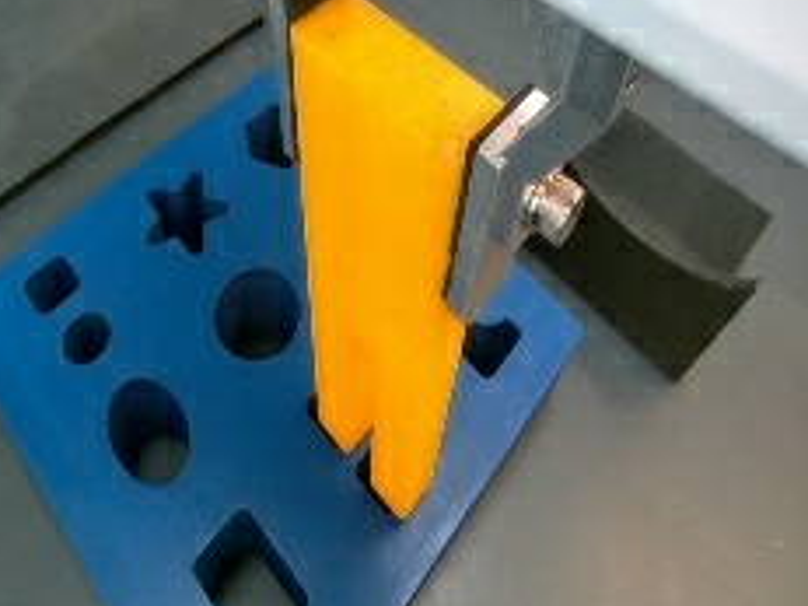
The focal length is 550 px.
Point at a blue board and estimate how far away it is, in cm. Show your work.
Pixel: (173, 306)
Endpoints: (24, 252), (430, 568)
Apparent span = √((430 - 24)² + (568 - 252)²) = 514 px
True span ≈ 23.2 cm
Distance from the camera = focal length · true span / apparent span = 550 · 23.2 / 514 = 24.8 cm
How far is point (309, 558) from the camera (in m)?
0.225
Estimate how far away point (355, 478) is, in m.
0.241
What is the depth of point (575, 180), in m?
0.317
